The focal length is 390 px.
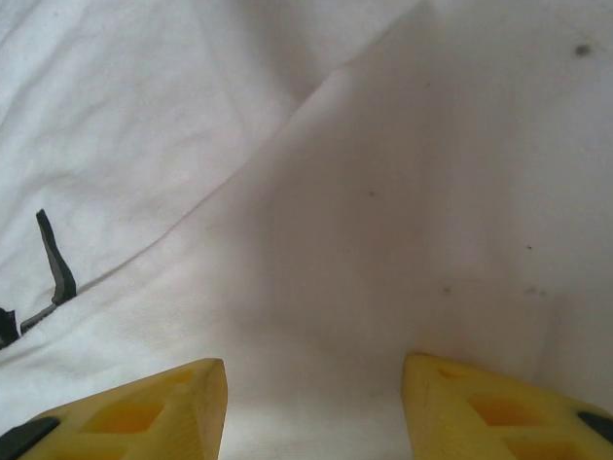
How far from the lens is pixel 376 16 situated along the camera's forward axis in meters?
0.101

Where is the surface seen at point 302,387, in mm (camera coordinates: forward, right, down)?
(108, -1, 45)

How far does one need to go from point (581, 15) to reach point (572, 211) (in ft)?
0.137

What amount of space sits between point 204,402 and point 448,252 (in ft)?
0.210

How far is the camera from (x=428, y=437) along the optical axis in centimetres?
7.5

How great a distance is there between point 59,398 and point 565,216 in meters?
0.189

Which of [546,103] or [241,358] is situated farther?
[241,358]

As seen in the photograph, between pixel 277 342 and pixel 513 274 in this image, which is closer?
pixel 513 274

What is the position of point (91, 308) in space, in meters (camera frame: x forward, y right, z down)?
(0.149, -0.084, 0.031)

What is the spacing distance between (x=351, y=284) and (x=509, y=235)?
0.040 metres

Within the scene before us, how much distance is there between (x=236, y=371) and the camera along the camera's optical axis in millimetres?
118

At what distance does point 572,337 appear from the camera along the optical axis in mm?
81

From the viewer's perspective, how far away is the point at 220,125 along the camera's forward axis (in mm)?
123

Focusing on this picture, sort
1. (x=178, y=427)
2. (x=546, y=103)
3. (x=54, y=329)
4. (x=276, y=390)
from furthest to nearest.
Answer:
1. (x=54, y=329)
2. (x=276, y=390)
3. (x=546, y=103)
4. (x=178, y=427)

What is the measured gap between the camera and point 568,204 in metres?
0.082

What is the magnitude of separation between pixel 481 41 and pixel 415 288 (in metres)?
0.061

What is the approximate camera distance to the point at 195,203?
0.127 meters

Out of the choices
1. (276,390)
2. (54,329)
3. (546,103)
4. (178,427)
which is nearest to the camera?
(178,427)

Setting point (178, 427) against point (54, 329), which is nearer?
point (178, 427)

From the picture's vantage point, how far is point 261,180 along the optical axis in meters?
0.116

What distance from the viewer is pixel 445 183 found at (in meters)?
0.093

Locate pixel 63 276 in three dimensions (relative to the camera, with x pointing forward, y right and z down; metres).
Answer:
(0.157, -0.100, 0.019)
